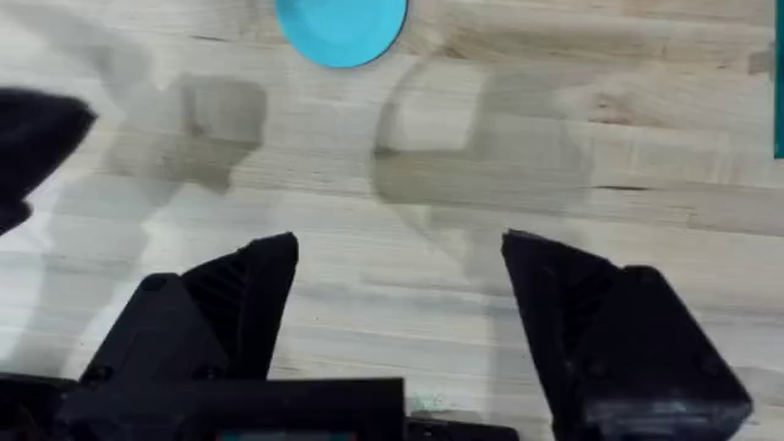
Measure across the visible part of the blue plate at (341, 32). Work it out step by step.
Real size ≈ 10.1 cm
Edge pixels: (284, 33), (398, 33)
Size in the image = 398 - 284 = 114 px
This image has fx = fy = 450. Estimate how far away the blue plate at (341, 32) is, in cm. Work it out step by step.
Distance from the camera = focal length · real size / size in the image = 450 · 10.1 / 114 = 39.9 cm
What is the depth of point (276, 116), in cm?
42.4
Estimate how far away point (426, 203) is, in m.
0.44
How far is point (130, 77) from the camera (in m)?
0.42
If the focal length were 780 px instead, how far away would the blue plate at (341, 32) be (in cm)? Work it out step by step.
Distance from the camera = focal length · real size / size in the image = 780 · 10.1 / 114 = 69.1 cm
